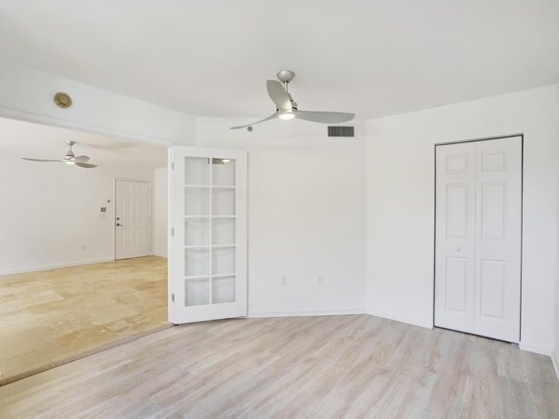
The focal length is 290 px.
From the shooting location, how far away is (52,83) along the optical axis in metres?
2.40

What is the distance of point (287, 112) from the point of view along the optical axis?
230 centimetres

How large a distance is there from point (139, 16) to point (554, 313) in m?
4.06

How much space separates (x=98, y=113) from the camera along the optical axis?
8.82ft

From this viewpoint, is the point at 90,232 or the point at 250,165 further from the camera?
the point at 90,232

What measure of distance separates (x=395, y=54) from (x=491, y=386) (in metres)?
2.62

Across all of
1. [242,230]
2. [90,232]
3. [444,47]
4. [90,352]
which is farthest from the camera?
[90,232]

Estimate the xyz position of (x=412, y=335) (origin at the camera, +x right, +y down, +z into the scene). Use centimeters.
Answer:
(141, 135, 320)

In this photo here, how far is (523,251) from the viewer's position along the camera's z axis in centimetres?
292

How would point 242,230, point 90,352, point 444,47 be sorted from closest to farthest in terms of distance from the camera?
point 444,47 → point 90,352 → point 242,230

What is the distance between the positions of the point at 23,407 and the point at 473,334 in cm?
399

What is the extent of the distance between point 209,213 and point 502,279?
3.16 meters

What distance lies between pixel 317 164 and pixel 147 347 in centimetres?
277

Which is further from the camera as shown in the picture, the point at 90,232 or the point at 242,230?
the point at 90,232

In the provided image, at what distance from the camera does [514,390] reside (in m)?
2.27

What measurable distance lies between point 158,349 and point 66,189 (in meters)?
5.38

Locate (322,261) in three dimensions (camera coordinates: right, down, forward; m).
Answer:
(0.54, 0.66, 3.74)

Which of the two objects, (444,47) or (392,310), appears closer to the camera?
(444,47)

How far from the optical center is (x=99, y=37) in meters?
1.92

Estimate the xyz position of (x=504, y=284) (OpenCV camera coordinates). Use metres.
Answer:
(2.24, 0.75, 3.03)

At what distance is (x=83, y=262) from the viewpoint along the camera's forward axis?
6.62 metres

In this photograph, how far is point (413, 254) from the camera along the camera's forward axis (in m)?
3.51

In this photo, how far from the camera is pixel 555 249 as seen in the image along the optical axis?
277cm
